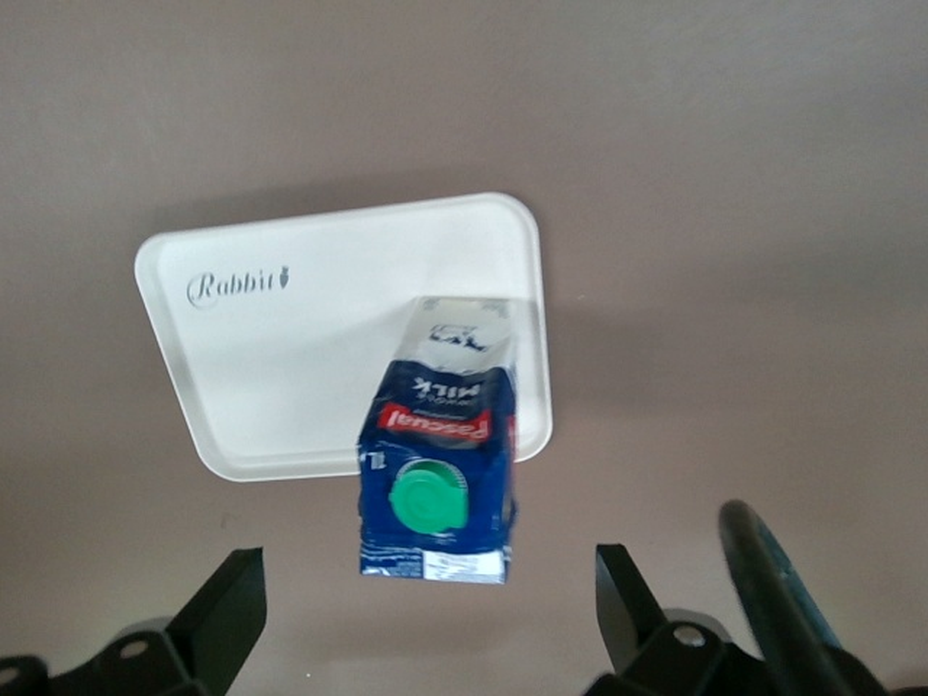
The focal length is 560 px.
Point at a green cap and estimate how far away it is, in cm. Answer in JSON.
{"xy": [429, 489], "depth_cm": 24.8}
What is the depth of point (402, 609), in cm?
56.5
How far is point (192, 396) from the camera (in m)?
0.475
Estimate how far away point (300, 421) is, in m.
0.482
